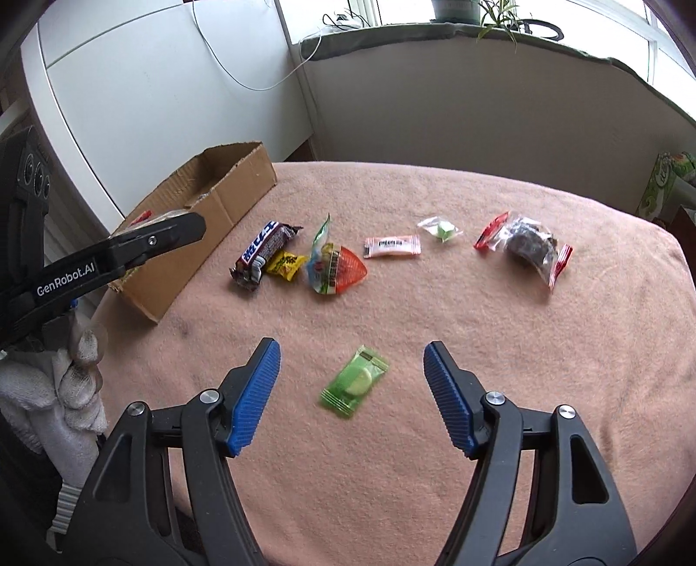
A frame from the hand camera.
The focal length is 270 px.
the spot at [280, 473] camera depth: 13 cm.
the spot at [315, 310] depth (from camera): 21 cm.
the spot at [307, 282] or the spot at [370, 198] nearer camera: The spot at [307, 282].
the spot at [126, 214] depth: 33 cm.
